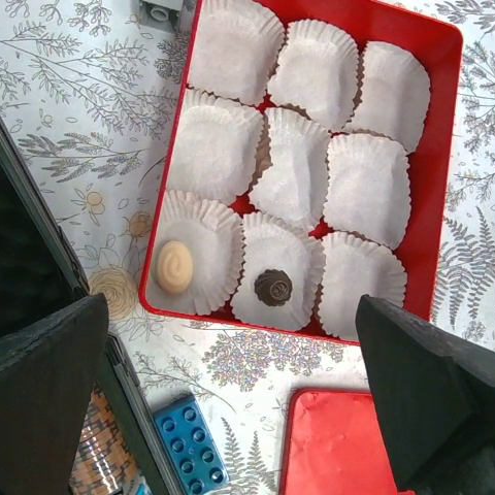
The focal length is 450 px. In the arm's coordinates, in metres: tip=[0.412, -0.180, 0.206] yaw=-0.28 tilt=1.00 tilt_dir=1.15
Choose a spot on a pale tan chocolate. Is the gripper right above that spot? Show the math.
Pale tan chocolate: at (173, 263)
Spot straight below the gripper: (182, 305)
Gap right in the picture: about -0.008 m
Gap up in the picture: about 0.030 m
Picture right, in the arm's axes = (cos(yaw), sin(yaw)) = (cos(-0.28), sin(-0.28)) = (0.961, -0.276)
Picture up, in the arm's axes = (-sin(yaw), cos(yaw)) = (0.276, 0.961)
Move = gap right * picture right + gap up * picture up = -0.008 * (0.961, -0.276) + 0.030 * (0.276, 0.961) = (0.001, 0.031) m
Goal = tip + move = (0.412, -0.180) + (0.001, 0.031) = (0.413, -0.149) m
Length of the move = sqrt(0.001^2 + 0.031^2) = 0.031 m
Lined up (within 0.02 m)? 0.031 >= 0.02, so no
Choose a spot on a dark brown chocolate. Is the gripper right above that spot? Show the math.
Dark brown chocolate: at (274, 286)
Spot straight below the gripper: (182, 305)
Gap right in the picture: about 0.068 m
Gap up in the picture: about 0.014 m
Picture right, in the arm's axes = (cos(yaw), sin(yaw)) = (cos(-0.28), sin(-0.28)) = (0.961, -0.276)
Picture up, in the arm's axes = (-sin(yaw), cos(yaw)) = (0.276, 0.961)
Move = gap right * picture right + gap up * picture up = 0.068 * (0.961, -0.276) + 0.014 * (0.276, 0.961) = (0.069, -0.005) m
Goal = tip + move = (0.412, -0.180) + (0.069, -0.005) = (0.481, -0.185) m
Length of the move = sqrt(0.069^2 + (-0.005)^2) = 0.069 m
Lined up (within 0.02 m)? 0.069 >= 0.02, so no
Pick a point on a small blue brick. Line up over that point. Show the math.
Small blue brick: at (187, 454)
Spot straight below the gripper: (182, 305)
Gap right in the picture: about 0.005 m
Gap up in the picture: about -0.105 m
Picture right, in the arm's axes = (cos(yaw), sin(yaw)) = (cos(-0.28), sin(-0.28)) = (0.961, -0.276)
Picture up, in the arm's axes = (-sin(yaw), cos(yaw)) = (0.276, 0.961)
Move = gap right * picture right + gap up * picture up = 0.005 * (0.961, -0.276) + (-0.105) * (0.276, 0.961) = (-0.024, -0.102) m
Goal = tip + move = (0.412, -0.180) + (-0.024, -0.102) = (0.388, -0.282) m
Length of the move = sqrt((-0.024)^2 + (-0.102)^2) = 0.105 m
Already lined up (within 0.02 m)? 0.105 >= 0.02, so no
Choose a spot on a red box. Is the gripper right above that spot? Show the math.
Red box: at (442, 154)
Spot straight below the gripper: (182, 305)
Gap right in the picture: about 0.186 m
Gap up in the picture: about 0.113 m
Picture right, in the arm's axes = (cos(yaw), sin(yaw)) = (cos(-0.28), sin(-0.28)) = (0.961, -0.276)
Picture up, in the arm's axes = (-sin(yaw), cos(yaw)) = (0.276, 0.961)
Move = gap right * picture right + gap up * picture up = 0.186 * (0.961, -0.276) + 0.113 * (0.276, 0.961) = (0.210, 0.057) m
Goal = tip + move = (0.412, -0.180) + (0.210, 0.057) = (0.622, -0.123) m
Length of the move = sqrt(0.210^2 + 0.057^2) = 0.218 m
Lined up (within 0.02 m)? 0.218 >= 0.02, so no
